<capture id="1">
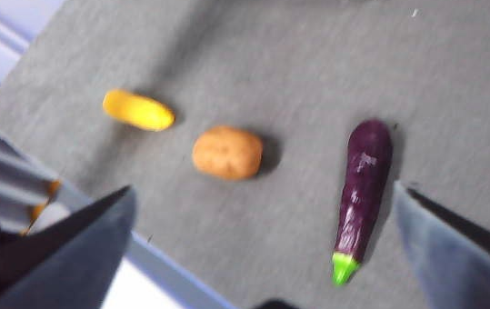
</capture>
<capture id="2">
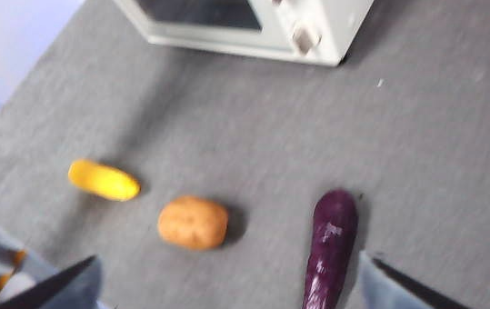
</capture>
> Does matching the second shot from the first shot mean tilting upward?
yes
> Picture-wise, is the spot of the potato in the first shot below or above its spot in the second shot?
above
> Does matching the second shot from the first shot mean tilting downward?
no
